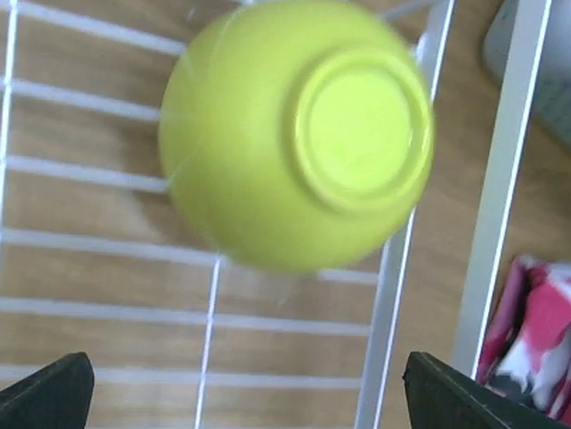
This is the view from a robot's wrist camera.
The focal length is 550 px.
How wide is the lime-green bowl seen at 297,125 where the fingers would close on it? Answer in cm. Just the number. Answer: 9.7
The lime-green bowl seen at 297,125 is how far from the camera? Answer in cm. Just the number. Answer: 17.1
